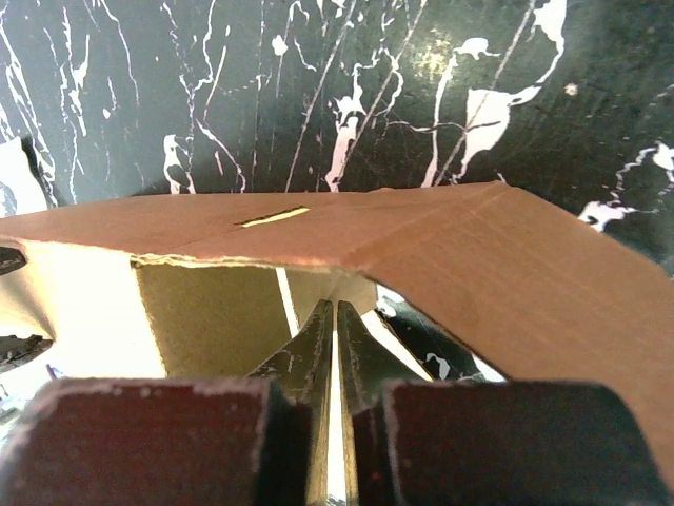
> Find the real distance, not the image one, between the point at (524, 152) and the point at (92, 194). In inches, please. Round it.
11
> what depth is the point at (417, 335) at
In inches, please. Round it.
7
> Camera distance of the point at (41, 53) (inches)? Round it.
10
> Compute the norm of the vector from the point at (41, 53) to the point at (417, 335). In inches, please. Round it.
11
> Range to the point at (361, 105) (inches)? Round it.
6
